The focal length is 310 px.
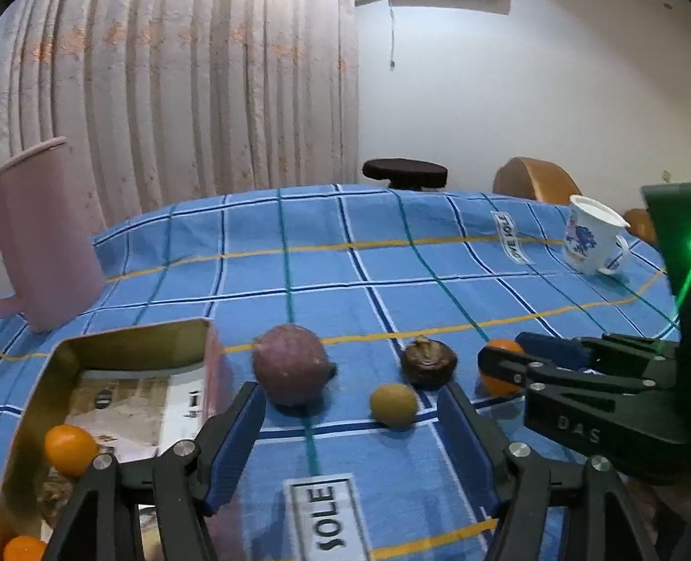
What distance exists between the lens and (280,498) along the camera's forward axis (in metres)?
0.126

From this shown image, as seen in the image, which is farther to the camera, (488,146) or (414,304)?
(488,146)

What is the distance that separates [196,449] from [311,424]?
4.37 inches

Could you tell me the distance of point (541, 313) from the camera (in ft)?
0.871

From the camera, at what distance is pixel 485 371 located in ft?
0.545

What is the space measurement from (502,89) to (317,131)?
1529 millimetres

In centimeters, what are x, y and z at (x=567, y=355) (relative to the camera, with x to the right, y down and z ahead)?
(13.9, 4.4, 14.9)

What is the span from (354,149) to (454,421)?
2.609 metres

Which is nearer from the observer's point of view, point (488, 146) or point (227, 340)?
point (227, 340)

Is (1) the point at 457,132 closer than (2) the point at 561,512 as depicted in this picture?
No

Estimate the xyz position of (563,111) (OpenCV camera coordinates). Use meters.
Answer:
(1.740, -1.431, 1.711)

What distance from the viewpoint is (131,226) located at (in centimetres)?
36.5

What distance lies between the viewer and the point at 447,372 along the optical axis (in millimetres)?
192

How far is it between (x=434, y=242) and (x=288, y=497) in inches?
13.28

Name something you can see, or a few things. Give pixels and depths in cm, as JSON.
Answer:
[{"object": "shiny metal tin", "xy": [132, 343], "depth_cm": 18.2}]

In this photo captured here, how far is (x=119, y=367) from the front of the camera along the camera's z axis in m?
0.187

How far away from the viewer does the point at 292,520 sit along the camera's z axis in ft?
0.380

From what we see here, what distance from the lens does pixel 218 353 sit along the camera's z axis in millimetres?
174
